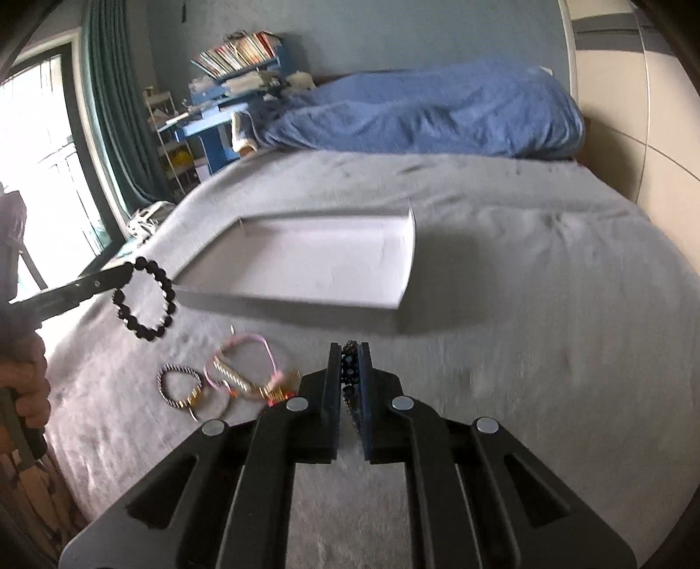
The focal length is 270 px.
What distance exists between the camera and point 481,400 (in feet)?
0.57

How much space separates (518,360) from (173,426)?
31.0cm

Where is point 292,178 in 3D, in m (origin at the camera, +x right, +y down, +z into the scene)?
(-0.145, -0.289, 0.670)

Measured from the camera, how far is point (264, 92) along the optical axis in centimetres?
107.6

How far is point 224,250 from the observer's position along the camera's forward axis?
400mm

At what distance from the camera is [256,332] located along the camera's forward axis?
0.867 ft

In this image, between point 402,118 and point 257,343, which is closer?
point 257,343

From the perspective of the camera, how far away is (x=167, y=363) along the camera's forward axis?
0.24 metres

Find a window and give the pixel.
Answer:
[40,145]

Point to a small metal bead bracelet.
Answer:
[177,385]

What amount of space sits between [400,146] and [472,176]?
0.39 metres

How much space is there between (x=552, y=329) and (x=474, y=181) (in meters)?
0.42

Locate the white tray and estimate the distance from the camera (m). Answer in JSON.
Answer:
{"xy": [306, 302], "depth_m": 0.232}

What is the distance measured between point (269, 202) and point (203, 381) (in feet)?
1.43

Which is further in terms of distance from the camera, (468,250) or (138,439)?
(468,250)

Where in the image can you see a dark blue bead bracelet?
(349, 372)

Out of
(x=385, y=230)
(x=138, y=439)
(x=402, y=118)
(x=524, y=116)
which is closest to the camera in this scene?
(x=138, y=439)

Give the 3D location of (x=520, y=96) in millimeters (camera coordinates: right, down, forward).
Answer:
(587, -644, 590)

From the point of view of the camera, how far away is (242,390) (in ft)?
0.69

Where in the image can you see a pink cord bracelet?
[250, 361]

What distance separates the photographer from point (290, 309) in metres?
0.24

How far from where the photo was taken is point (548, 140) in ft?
1.90
